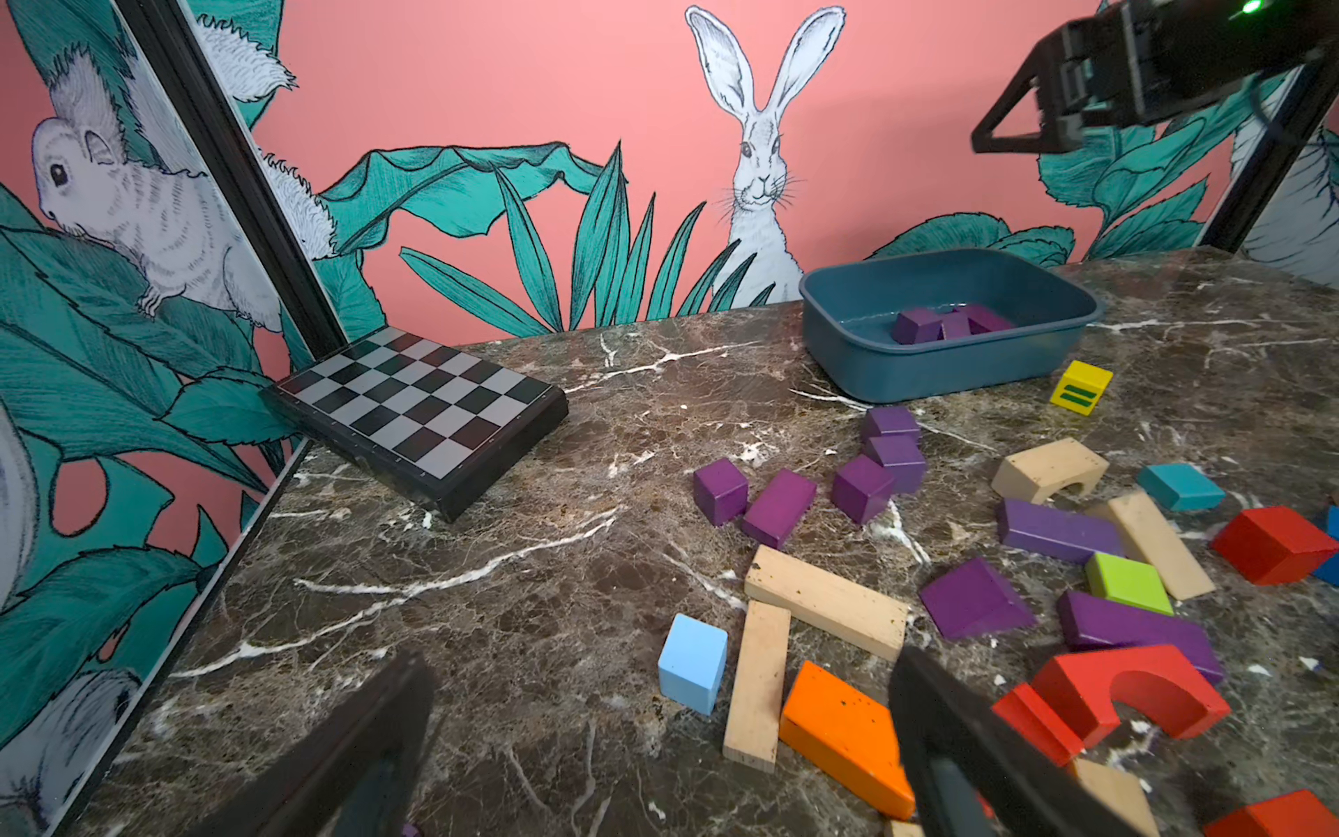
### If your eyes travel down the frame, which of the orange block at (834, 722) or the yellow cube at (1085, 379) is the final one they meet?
The orange block.

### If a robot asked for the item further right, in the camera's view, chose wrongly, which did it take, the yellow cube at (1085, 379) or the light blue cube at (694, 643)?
The light blue cube.

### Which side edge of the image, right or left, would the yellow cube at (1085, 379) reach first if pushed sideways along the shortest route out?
Right.

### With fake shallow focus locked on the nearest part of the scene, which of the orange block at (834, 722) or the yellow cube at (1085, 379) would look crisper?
The orange block.

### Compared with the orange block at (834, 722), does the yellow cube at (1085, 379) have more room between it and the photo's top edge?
No.

